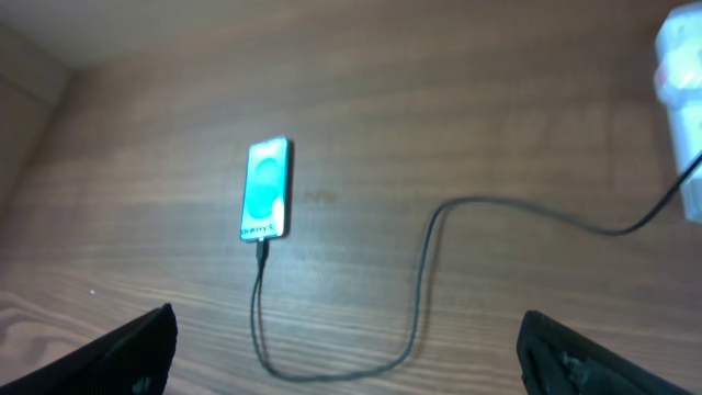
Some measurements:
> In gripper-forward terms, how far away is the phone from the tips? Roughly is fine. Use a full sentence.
Projected onto the approach axis, the distance from the fingertips to the phone comes to 375 millimeters.
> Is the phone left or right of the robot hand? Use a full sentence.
With the gripper as reference, the phone sits to the left.
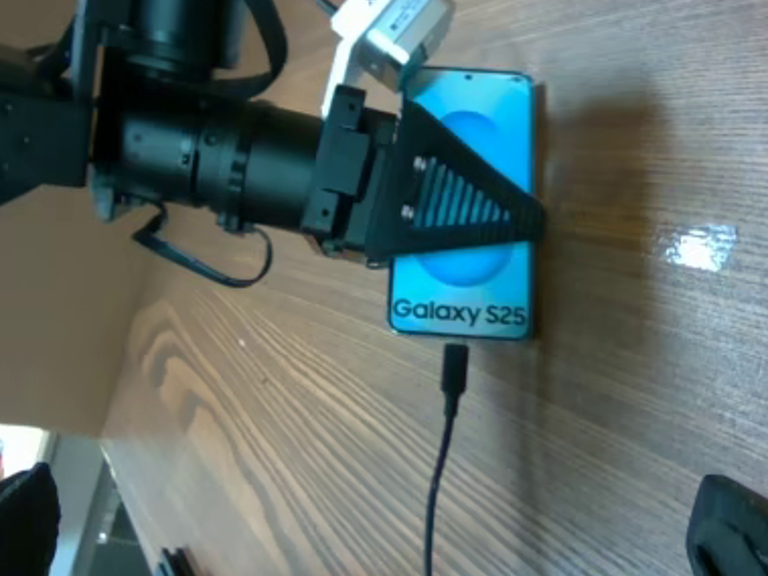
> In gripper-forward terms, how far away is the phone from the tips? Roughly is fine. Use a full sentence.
Projected onto the approach axis, the distance from the fingertips to the phone comes to 197 millimeters.
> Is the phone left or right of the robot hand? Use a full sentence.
With the gripper as reference, the phone sits to the right.
